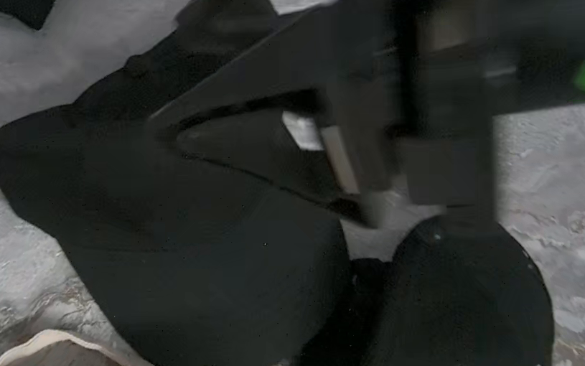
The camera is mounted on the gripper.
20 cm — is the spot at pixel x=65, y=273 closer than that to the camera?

No

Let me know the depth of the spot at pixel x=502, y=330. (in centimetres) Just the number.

28.9

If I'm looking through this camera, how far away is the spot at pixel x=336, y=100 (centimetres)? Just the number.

16.0

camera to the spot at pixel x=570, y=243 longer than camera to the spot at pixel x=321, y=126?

Yes

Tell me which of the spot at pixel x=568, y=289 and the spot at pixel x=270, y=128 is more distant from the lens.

spot at pixel x=568, y=289

